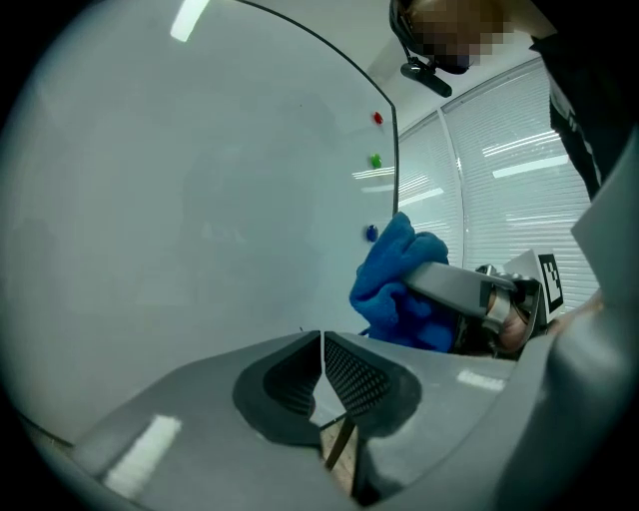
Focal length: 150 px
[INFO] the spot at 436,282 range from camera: 3.2 inches
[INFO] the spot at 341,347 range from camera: 3.3 inches
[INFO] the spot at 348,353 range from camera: 3.0 inches
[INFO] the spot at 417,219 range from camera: 31.5 inches
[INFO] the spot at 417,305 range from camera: 3.4 inches
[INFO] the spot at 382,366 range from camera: 2.2 inches
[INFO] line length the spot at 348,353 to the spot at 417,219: 37.7 inches
